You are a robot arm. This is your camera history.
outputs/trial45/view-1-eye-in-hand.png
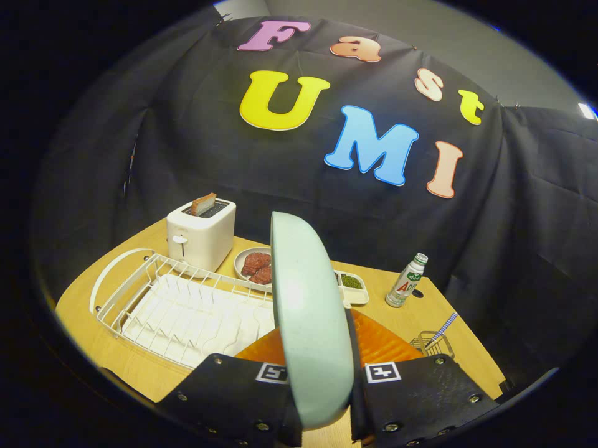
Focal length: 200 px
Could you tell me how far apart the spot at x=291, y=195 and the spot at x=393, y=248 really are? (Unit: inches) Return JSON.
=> {"answer_in": 20.8}
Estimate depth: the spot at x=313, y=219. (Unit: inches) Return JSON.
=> {"answer_in": 31.0}
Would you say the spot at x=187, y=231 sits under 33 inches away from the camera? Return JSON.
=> {"answer": true}
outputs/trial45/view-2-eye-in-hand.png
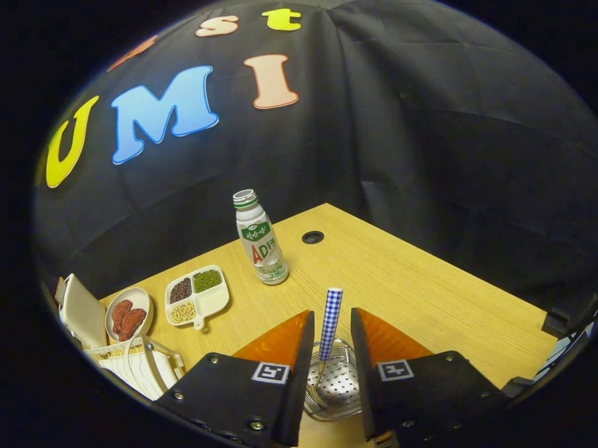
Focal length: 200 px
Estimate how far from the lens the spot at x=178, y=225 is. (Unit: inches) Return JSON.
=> {"answer_in": 22.1}
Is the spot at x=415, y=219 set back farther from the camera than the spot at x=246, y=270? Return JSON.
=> {"answer": true}
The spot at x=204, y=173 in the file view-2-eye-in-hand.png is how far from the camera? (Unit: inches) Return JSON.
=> {"answer_in": 22.3}
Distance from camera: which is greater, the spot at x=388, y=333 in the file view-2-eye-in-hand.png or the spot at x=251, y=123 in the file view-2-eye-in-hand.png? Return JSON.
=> {"answer": "spot at x=251, y=123 in the file view-2-eye-in-hand.png"}
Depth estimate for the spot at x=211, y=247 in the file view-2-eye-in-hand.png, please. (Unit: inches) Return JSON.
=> {"answer_in": 25.3}
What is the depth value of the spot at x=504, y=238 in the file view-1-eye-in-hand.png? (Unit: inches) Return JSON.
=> {"answer_in": 22.9}
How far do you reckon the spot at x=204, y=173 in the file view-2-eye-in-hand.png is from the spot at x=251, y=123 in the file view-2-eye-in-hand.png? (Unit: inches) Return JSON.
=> {"answer_in": 9.5}
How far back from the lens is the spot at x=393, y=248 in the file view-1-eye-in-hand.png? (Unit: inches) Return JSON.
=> {"answer_in": 33.4}
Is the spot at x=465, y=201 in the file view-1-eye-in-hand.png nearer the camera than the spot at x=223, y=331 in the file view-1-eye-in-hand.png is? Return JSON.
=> {"answer": false}
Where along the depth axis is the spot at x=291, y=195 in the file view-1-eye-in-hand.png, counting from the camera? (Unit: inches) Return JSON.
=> {"answer_in": 29.6}
